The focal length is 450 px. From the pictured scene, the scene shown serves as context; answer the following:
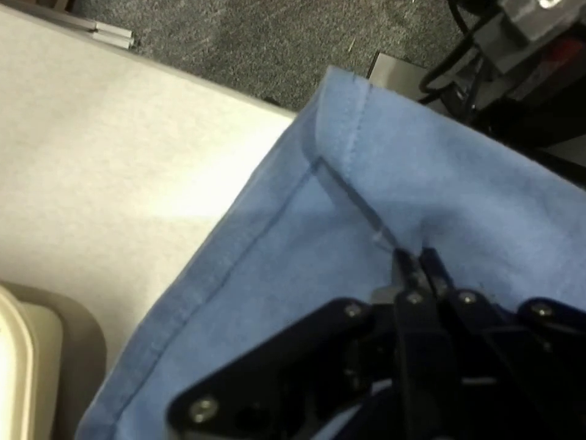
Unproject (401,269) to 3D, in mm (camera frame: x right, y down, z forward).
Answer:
(37, 17, 148)

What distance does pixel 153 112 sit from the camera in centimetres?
21.7

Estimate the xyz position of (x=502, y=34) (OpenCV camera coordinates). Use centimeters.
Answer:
(6.5, -5.7, 13.4)

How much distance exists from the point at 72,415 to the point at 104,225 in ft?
0.324

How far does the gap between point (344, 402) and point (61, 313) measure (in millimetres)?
170

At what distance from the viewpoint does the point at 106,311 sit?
0.229 metres

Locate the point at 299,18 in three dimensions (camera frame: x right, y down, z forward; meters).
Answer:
(0.015, -0.430, 0.963)

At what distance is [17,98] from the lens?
235 mm

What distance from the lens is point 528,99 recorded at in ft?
2.101

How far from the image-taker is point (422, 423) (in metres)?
0.073

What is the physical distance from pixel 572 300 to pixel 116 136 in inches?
8.24

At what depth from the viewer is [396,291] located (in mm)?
138

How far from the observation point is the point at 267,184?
7.13 inches

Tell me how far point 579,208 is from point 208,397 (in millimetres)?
143

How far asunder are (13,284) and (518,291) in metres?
0.238

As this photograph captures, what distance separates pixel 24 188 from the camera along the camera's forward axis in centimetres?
23.7

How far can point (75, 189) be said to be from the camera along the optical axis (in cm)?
23.0

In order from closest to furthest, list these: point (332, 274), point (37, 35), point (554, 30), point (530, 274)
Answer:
point (554, 30)
point (530, 274)
point (332, 274)
point (37, 35)

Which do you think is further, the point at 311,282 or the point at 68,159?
the point at 68,159

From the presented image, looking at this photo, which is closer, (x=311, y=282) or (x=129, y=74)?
(x=311, y=282)

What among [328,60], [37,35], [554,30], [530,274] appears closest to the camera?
[554,30]

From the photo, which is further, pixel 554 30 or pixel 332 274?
pixel 332 274

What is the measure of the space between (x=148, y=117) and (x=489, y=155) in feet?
0.505
